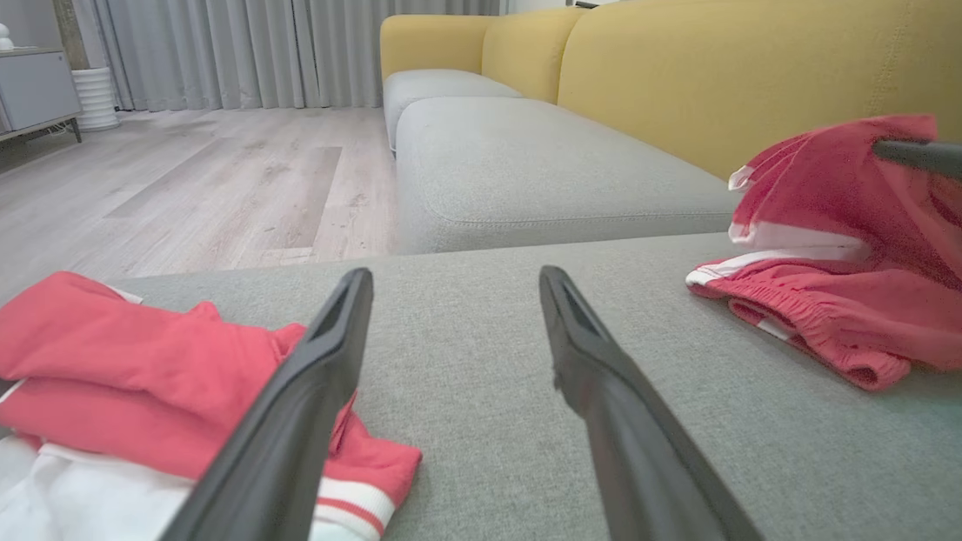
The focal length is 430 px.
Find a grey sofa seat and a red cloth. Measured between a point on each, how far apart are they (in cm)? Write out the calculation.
Grey sofa seat: pixel (520, 174), depth ≈ 66.9 cm
Red cloth: pixel (872, 281), depth ≈ 24.5 cm
Gap in the image plane ≈ 19.9 cm
Depth gap = 66.9 - 24.5 = 42.4 cm
Distance = √(gap in the image plane² + depth gap²) = √(19.9² + 42.4²) = 46.8 cm
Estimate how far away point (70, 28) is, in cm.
232.4
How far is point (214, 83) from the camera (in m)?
3.16
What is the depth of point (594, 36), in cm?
131.5
